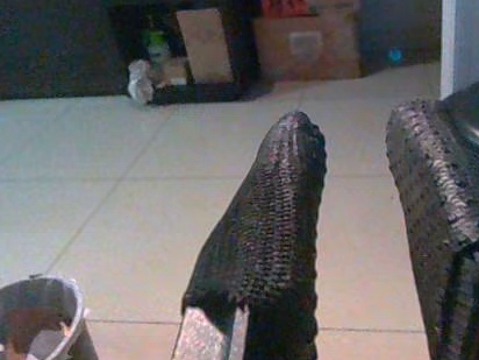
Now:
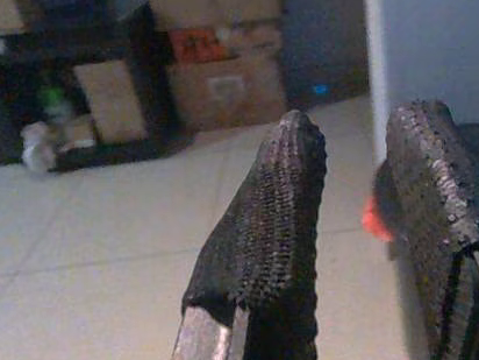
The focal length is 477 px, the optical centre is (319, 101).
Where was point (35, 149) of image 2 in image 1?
[138, 83]
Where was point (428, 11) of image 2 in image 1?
out of view
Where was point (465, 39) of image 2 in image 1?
out of view
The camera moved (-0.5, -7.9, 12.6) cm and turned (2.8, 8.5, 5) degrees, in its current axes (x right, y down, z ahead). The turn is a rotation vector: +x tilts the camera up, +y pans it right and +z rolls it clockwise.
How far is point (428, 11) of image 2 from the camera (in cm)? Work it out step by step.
In image 1: out of view, so can't triangulate
Estimated depth ≈ 95.5 cm
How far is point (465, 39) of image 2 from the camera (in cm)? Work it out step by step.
In image 1: out of view, so can't triangulate
Estimated depth ≈ 98.3 cm
